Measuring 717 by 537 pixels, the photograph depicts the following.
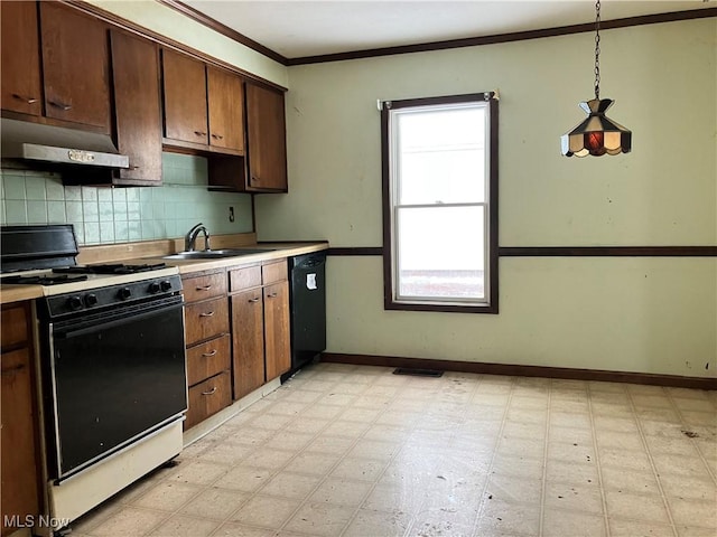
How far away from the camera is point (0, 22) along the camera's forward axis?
7.54ft

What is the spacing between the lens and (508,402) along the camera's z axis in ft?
11.8

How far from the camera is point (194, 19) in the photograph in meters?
3.46

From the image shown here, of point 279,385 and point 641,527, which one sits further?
point 279,385

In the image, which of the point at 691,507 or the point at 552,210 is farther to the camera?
the point at 552,210

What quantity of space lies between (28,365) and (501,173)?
3.20m

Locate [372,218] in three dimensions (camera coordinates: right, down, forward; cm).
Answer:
(11, -39, 446)

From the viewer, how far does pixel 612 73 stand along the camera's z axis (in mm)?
3811

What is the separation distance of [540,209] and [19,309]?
3260mm

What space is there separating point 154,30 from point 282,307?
1882mm

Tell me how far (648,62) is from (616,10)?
415 millimetres

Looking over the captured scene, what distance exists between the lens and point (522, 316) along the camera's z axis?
13.6 ft

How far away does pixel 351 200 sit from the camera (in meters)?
4.51

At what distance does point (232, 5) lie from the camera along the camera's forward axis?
3.37 metres

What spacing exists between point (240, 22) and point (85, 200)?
1541 millimetres

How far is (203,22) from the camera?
3.53 metres

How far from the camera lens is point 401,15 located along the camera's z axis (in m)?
3.61

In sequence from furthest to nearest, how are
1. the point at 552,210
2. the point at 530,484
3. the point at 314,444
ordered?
the point at 552,210, the point at 314,444, the point at 530,484

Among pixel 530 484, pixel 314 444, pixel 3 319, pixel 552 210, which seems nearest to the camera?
pixel 3 319

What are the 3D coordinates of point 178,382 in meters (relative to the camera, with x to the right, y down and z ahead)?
(-0.88, 0.56, 2.78)

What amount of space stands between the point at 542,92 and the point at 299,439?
2842 millimetres

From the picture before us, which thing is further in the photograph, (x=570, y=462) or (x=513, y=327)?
(x=513, y=327)

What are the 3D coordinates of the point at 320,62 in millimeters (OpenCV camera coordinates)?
(-297, -1636, 4473)
